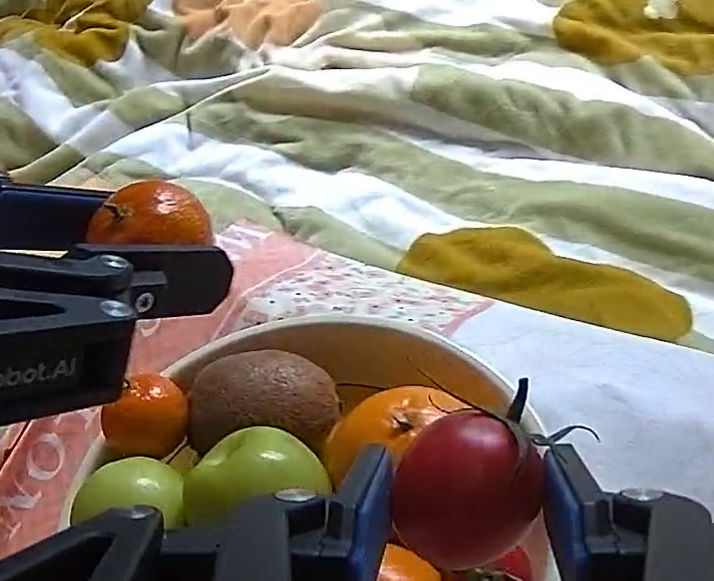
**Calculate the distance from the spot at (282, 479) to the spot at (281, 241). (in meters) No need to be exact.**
About 0.24 meters.

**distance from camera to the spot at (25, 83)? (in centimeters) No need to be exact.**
Around 93 centimeters.

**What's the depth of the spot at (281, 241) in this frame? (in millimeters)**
Roughly 469 millimeters.

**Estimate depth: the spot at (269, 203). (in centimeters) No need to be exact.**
About 79 centimeters from the camera.

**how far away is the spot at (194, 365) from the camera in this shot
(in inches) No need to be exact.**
About 13 inches.

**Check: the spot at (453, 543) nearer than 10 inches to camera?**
Yes

